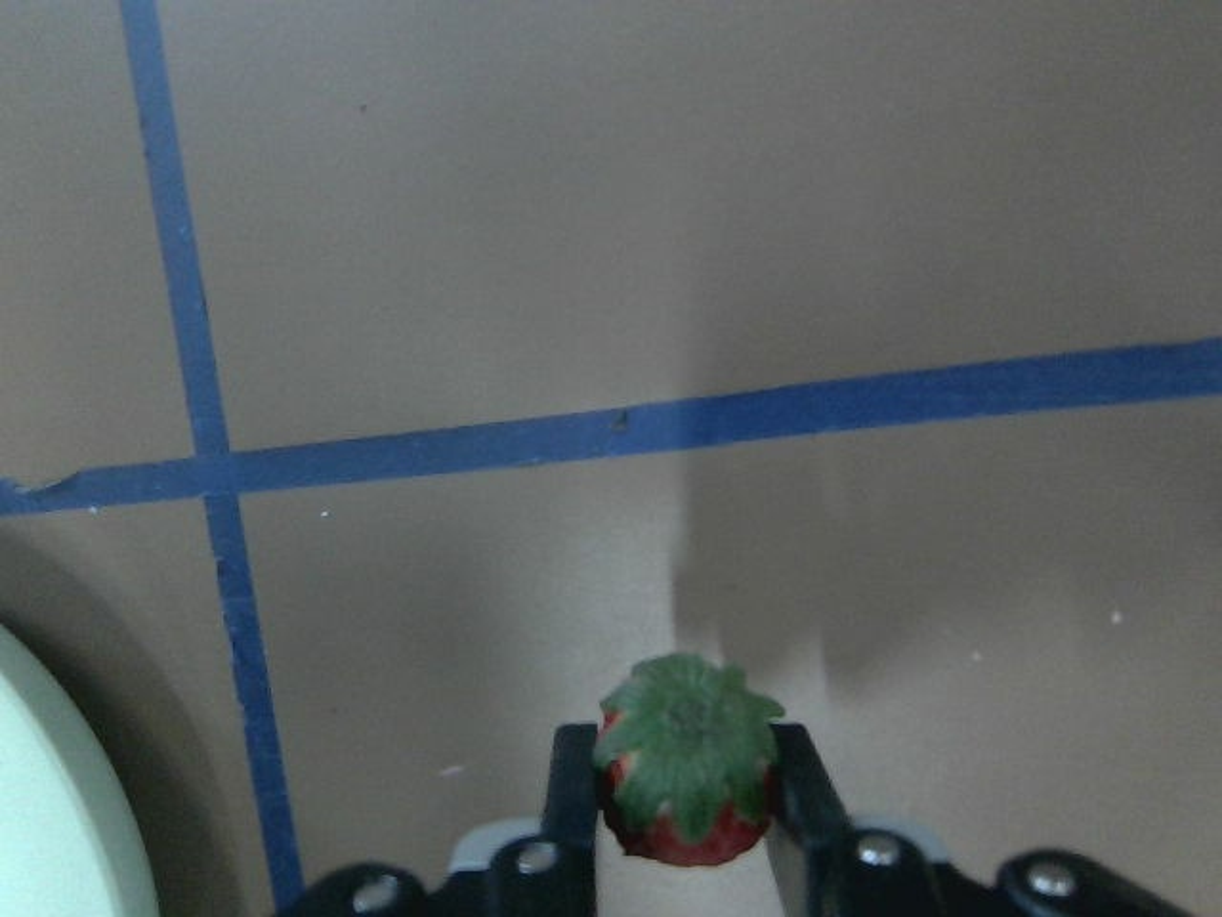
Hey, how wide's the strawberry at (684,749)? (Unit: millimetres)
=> 28 mm
